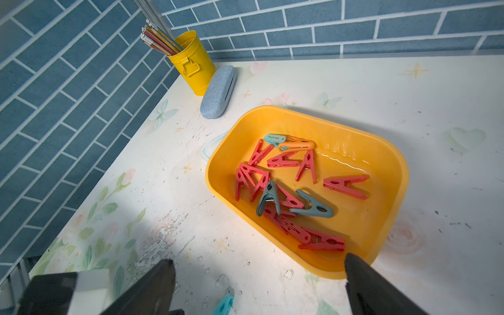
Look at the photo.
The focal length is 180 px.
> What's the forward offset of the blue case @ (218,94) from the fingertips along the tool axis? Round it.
Along the tool axis, the blue case @ (218,94) sits beyond the tool tip by 39 centimetres.
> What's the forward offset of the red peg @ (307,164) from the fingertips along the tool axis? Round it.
Along the tool axis, the red peg @ (307,164) sits beyond the tool tip by 20 centimetres.
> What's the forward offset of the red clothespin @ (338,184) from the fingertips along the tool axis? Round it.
Along the tool axis, the red clothespin @ (338,184) sits beyond the tool tip by 16 centimetres.
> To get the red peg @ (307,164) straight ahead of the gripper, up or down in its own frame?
In the gripper's frame, the vertical direction toward the red peg @ (307,164) is down.
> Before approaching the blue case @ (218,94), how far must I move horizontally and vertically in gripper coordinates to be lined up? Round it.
The sideways and vertical offset from the gripper's axis to the blue case @ (218,94) is 9 centimetres left and 4 centimetres up.
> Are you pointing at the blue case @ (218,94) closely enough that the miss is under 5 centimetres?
No.
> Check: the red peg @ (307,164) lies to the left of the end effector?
No.
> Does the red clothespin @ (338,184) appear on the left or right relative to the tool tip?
Aligning the TCP with the red clothespin @ (338,184) requires a shift to the right.
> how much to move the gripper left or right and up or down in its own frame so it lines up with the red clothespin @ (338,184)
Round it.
The sideways and vertical offset from the gripper's axis to the red clothespin @ (338,184) is 12 centimetres right and 5 centimetres down.
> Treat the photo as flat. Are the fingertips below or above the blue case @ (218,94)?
The fingertips appear below the blue case @ (218,94) in the photo.
